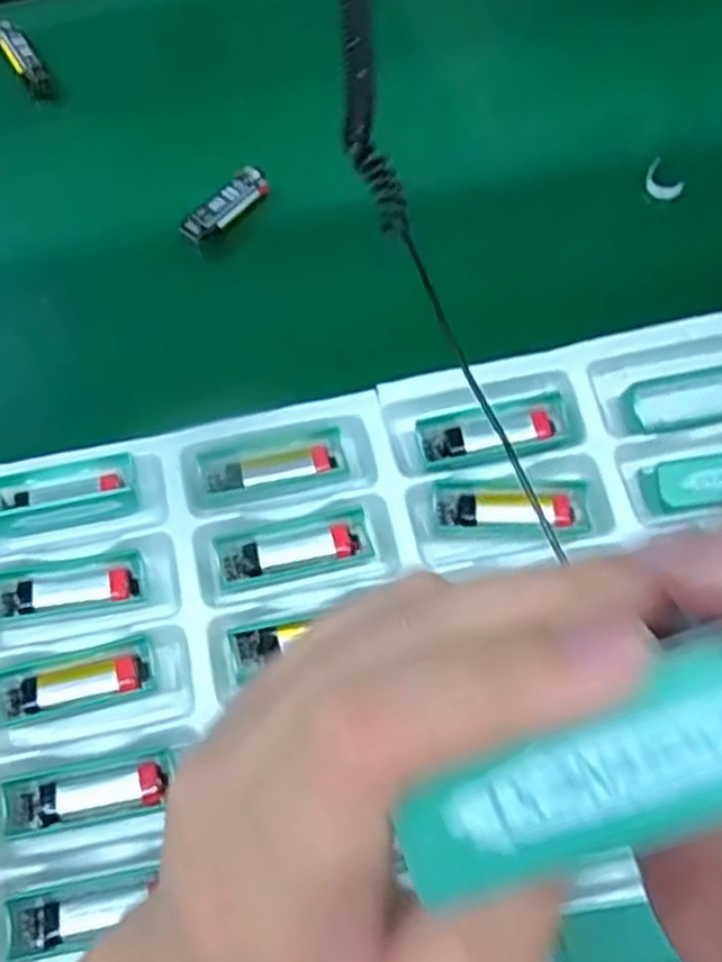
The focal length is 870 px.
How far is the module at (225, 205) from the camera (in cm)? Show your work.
Endpoints: (187, 238), (264, 172)
Physical size ≈ 6.5 cm
Size in pixels = √((264 - 187)² + (238 - 172)²) = 101 px
Depth = focal length × physical size / size in pixels = 870 × 6.5 / 101 = 56.0 cm
